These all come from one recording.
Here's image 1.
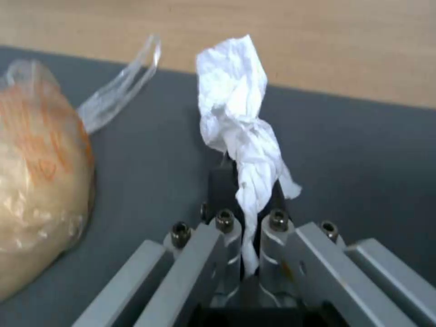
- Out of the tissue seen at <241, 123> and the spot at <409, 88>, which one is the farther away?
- The spot at <409, 88>.
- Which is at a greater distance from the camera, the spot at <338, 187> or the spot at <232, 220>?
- The spot at <338, 187>.
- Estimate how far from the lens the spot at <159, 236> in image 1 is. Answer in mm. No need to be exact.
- 124 millimetres.
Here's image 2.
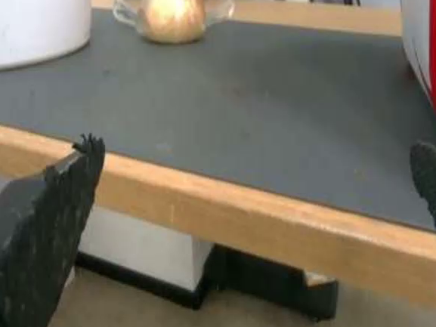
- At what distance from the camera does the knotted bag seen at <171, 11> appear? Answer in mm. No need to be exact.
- 474 millimetres.
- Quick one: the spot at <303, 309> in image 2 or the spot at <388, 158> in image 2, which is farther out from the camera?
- The spot at <303, 309> in image 2.
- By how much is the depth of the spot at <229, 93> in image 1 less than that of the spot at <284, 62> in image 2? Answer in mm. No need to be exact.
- 301 millimetres.
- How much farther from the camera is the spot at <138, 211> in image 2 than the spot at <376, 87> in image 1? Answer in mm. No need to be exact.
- 55 millimetres.
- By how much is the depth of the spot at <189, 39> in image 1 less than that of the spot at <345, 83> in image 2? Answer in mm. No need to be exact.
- 140 millimetres.
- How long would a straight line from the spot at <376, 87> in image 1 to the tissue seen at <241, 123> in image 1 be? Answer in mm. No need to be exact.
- 168 millimetres.
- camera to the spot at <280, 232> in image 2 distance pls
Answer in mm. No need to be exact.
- 217 millimetres.
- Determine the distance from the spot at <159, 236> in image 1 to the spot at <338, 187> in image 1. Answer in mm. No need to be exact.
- 118 millimetres.
